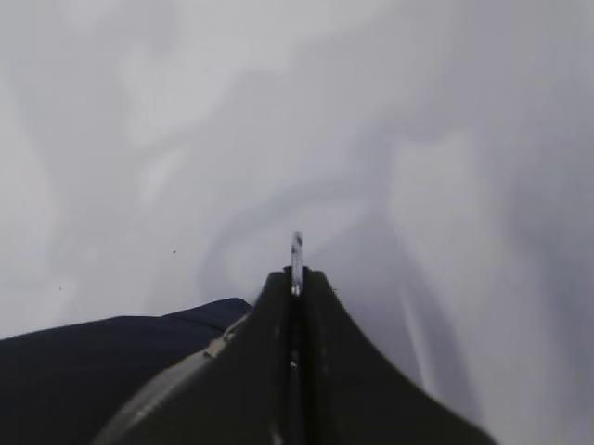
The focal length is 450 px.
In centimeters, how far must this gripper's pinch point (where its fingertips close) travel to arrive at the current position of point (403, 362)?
15.3

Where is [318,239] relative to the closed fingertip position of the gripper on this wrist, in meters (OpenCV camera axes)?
(0.013, -0.004, 0.162)

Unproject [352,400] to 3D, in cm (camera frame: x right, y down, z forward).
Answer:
(0.8, 2.8, 6.6)

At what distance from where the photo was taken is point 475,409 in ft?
0.773

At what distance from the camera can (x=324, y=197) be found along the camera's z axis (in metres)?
0.286

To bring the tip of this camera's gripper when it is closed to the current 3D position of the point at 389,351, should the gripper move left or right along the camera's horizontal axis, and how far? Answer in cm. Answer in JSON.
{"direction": "right", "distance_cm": 5.2}

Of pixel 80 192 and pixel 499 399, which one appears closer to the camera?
pixel 499 399

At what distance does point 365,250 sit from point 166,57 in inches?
8.10

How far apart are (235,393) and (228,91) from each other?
275 mm

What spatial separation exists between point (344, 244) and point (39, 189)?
236mm

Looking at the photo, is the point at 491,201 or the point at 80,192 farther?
the point at 80,192

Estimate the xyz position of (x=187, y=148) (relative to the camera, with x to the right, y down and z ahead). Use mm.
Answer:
(-77, -40, 318)

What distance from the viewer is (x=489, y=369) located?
0.781ft

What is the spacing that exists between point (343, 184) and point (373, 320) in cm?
8.3

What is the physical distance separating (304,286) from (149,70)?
28.7 cm

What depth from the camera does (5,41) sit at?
1.303 feet

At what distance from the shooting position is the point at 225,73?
321 millimetres

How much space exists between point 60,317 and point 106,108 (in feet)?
0.506

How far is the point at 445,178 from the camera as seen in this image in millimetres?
263

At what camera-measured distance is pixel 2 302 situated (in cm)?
33.0

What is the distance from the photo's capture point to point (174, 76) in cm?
33.3

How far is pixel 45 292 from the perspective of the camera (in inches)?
12.66

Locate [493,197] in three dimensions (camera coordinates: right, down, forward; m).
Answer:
(0.107, -0.004, 0.253)

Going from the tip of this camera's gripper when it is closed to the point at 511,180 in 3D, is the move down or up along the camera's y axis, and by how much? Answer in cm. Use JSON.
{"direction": "up", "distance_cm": 3.9}
